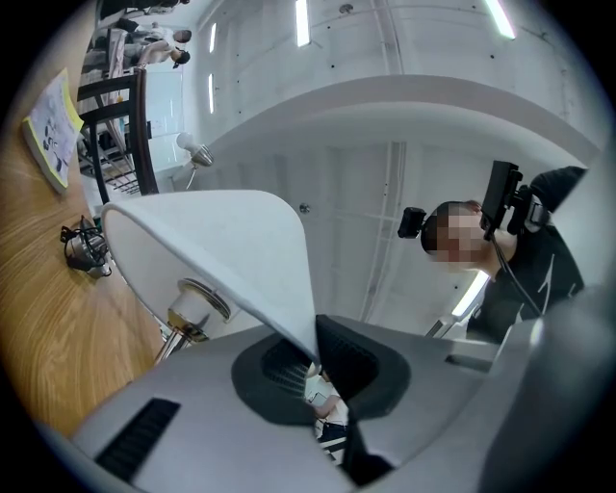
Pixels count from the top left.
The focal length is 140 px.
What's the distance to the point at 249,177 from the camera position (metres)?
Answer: 3.756 m.
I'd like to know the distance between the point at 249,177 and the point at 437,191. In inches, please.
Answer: 168.2 in.
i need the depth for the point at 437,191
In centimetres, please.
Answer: 158.0 cm.
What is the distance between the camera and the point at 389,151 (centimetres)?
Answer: 169.8 cm.
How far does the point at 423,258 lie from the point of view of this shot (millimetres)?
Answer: 2094 mm.
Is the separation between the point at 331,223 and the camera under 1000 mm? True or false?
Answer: False.
